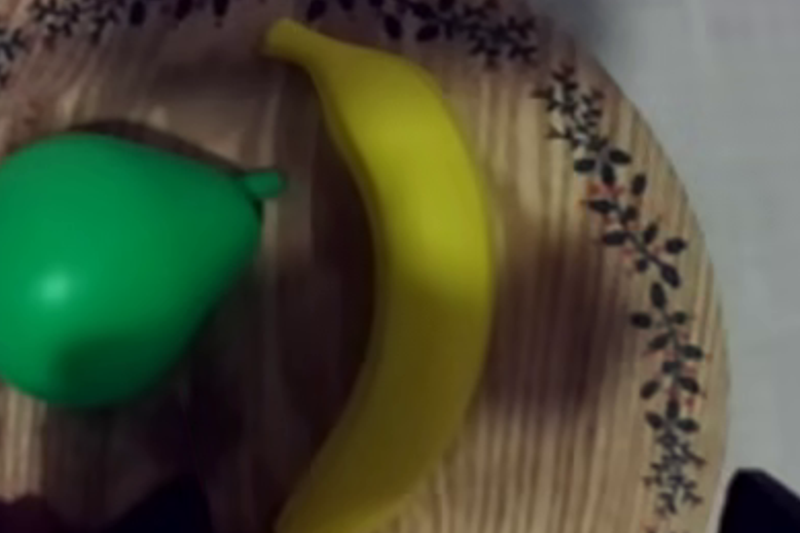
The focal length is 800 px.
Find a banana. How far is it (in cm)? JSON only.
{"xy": [391, 122], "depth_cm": 19.6}
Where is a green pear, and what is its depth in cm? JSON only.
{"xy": [107, 229], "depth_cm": 15.5}
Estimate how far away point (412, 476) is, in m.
0.205
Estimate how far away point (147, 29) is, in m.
0.196
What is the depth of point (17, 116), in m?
0.187
